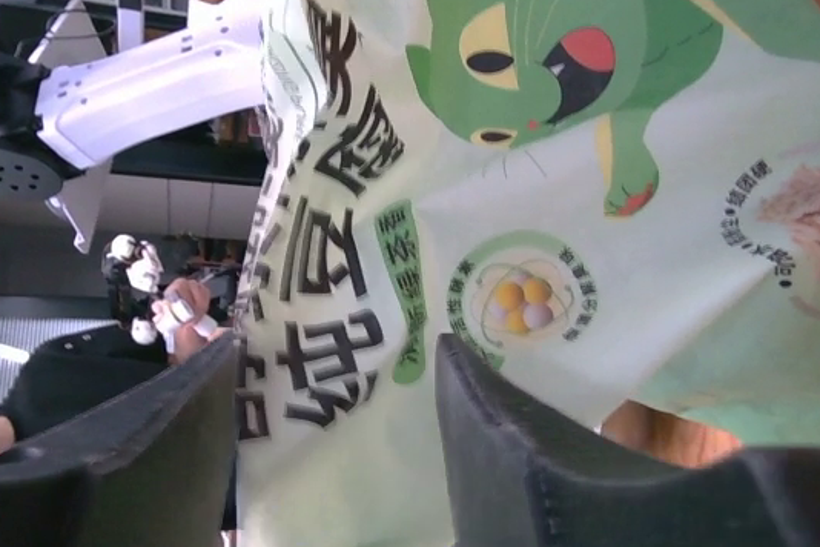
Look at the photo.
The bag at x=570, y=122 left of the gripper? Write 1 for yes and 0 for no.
0
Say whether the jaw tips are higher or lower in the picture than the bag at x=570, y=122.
Lower.
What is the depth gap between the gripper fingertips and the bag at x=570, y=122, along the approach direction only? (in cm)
Approx. 6.6 cm.
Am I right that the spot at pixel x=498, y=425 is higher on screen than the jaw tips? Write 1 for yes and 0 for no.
0.
